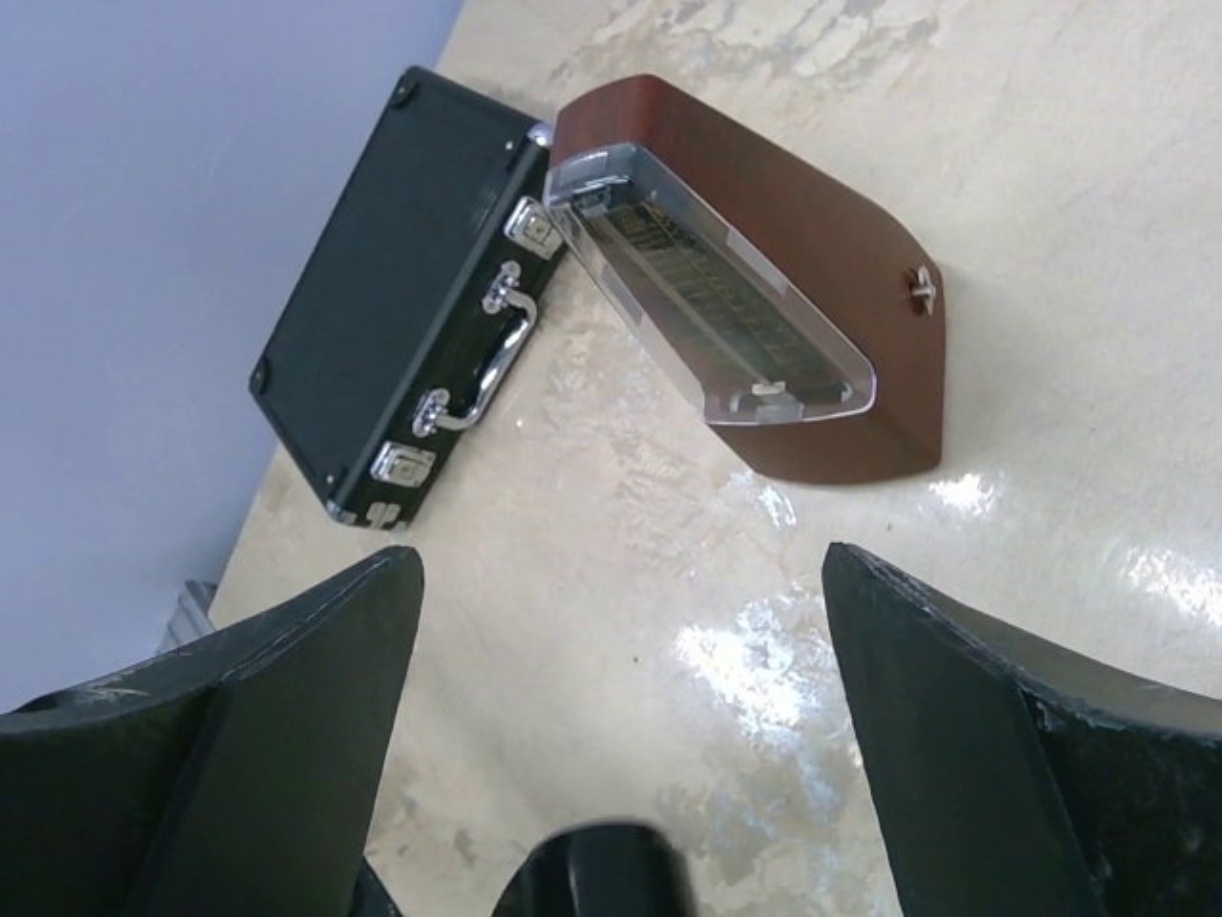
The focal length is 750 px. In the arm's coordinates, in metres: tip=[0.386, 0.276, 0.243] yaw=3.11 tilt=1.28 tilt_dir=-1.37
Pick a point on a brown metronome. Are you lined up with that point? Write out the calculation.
Brown metronome: pixel (778, 295)
Spot straight below the gripper: (940, 644)
Offset right in the picture ~ 0.000 m
Offset up in the picture ~ 0.102 m
Picture right, in the arm's axes = (cos(yaw), sin(yaw)) = (cos(3.11), sin(3.11)) = (-1.000, 0.032)
Picture up, in the arm's axes = (-sin(yaw), cos(yaw)) = (-0.032, -1.000)
Move = offset right * picture right + offset up * picture up = 0.000 * (-1.000, 0.032) + 0.102 * (-0.032, -1.000) = (-0.003, -0.102) m
Target = tip + move = (0.386, 0.276) + (-0.003, -0.102) = (0.383, 0.174) m
Distance to move = sqrt((-0.003)**2 + (-0.102)**2) = 0.102 m
Lined up (within 0.02 m)? 0.102 >= 0.02, so no
